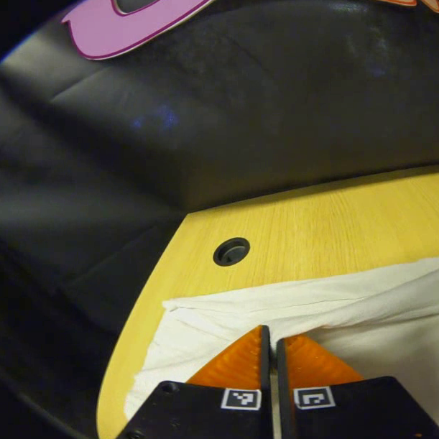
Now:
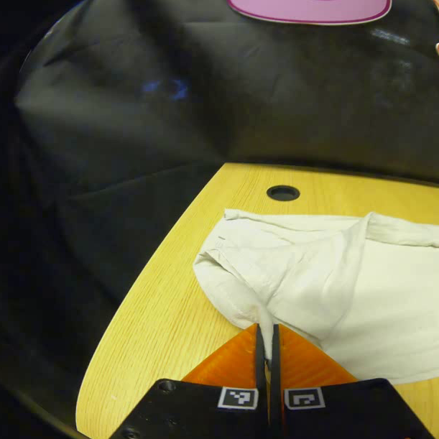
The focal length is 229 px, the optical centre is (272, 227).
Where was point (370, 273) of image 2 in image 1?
hidden
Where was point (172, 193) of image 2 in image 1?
[145, 259]
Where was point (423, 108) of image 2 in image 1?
[379, 72]
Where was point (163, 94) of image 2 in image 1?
[87, 170]
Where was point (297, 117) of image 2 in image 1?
[219, 148]
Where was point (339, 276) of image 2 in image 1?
hidden
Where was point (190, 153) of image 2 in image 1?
[142, 219]
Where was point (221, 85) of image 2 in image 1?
[128, 145]
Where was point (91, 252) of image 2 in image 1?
[107, 318]
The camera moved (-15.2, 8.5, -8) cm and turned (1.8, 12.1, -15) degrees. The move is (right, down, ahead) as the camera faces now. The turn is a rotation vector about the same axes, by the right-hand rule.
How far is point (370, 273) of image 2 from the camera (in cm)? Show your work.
Match in image 1: hidden, so can't triangulate
Depth by eye ~ 18.4 cm
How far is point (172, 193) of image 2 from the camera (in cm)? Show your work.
Match in image 1: (145, 259)
Lens distortion: too large to triangulate
Depth by eye ~ 43.9 cm
